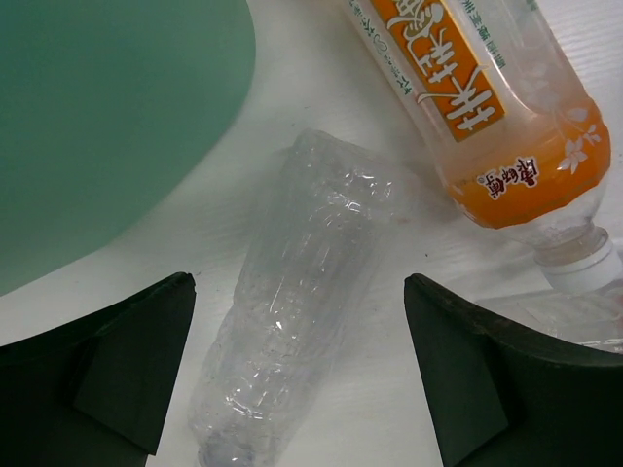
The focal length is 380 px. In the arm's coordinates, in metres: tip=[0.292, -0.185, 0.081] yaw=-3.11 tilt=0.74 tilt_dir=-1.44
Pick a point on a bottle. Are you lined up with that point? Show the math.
Bottle: pixel (479, 70)
Spot straight below the gripper: (314, 249)
Gap right in the picture ≈ 0.065 m
Gap up in the picture ≈ 0.077 m
Picture right, in the arm's axes = (cos(yaw), sin(yaw)) = (cos(-3.11), sin(-3.11)) = (-1.000, -0.032)
Picture up, in the arm's axes = (-sin(yaw), cos(yaw)) = (0.032, -1.000)
Move = gap right × picture right + gap up × picture up = 0.065 × (-1.000, -0.032) + 0.077 × (0.032, -1.000) = (-0.063, -0.079) m
Goal = tip + move = (0.292, -0.185) + (-0.063, -0.079) = (0.229, -0.264) m
Length of the move = √((-0.063)² + (-0.079)²) = 0.101 m
Lined up (within 0.02 m)? 0.101 ≥ 0.02, so no
